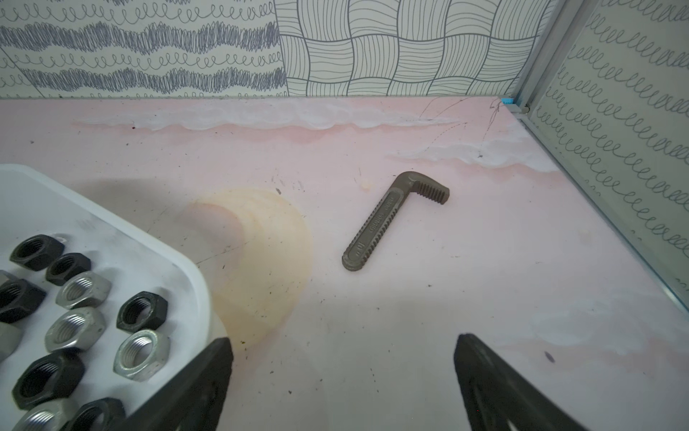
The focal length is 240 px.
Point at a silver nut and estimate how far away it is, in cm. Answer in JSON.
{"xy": [142, 353], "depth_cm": 15.4}
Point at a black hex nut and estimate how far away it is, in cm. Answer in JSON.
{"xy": [142, 313], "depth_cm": 16.9}
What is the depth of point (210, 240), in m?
0.206
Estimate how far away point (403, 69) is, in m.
0.400
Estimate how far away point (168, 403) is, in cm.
6.3
